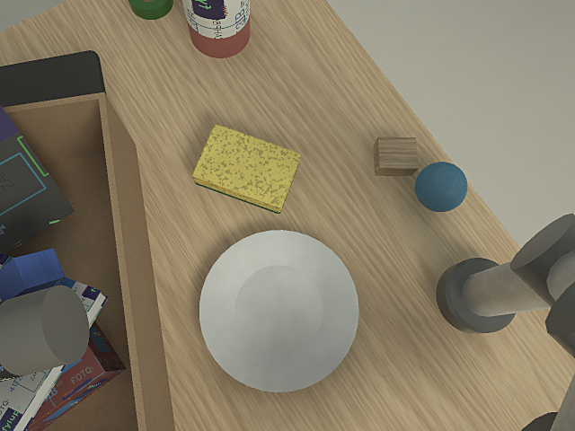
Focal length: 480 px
how much farther the point at [160, 361] is than the block at [30, 274] ... 85 mm
deeper of the point at [143, 423] and the point at [276, 270] ... the point at [276, 270]
the ball at [441, 187] depth (from camera) ... 513 mm
Distance (the sponge at [246, 168], the ball at [441, 187]) ... 212 mm
the sponge at [246, 168] or the point at [480, 126] in front ... the sponge at [246, 168]
the point at [243, 423] z-depth ... 488 mm
the point at [128, 415] z distance from camera ... 481 mm
Distance (the block at [30, 274], the point at [278, 187]) ... 255 mm
